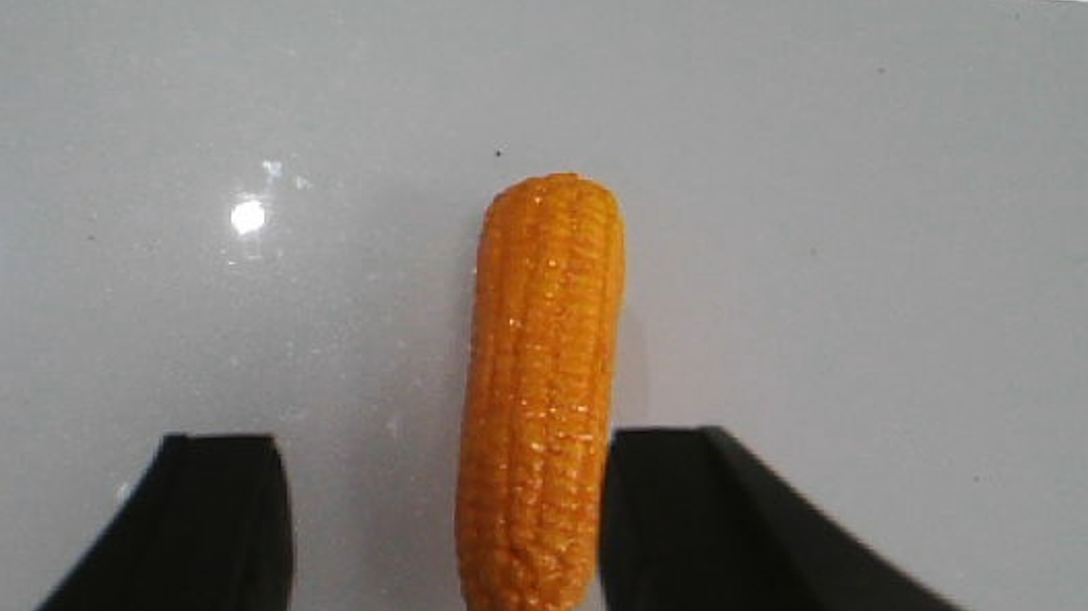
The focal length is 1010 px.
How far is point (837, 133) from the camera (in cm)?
36.1
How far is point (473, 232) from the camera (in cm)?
34.1
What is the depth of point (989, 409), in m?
0.31
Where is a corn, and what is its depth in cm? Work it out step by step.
Pixel: (554, 234)
Edges: (466, 411), (608, 423)
Span in pixels = √((608 − 466)² + (423 − 411)²) = 143 px
True span ≈ 3.8 cm
Depth = focal length × true span ÷ span in pixels = 1010 × 3.8 ÷ 143 = 26.8 cm
